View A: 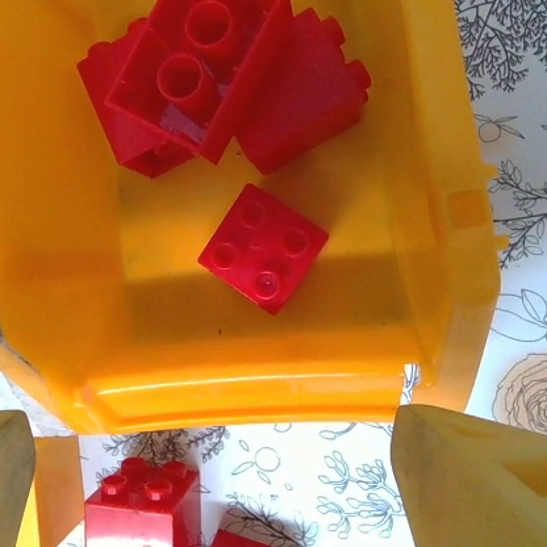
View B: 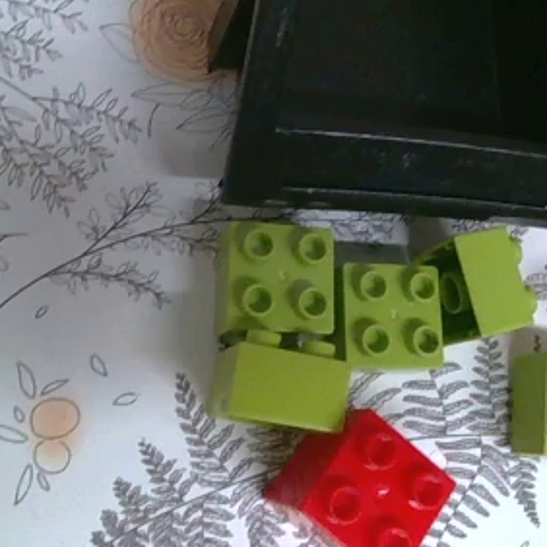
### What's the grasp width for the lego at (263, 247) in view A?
3.1 centimeters.

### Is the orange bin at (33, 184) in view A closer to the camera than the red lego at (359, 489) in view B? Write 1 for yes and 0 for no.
1

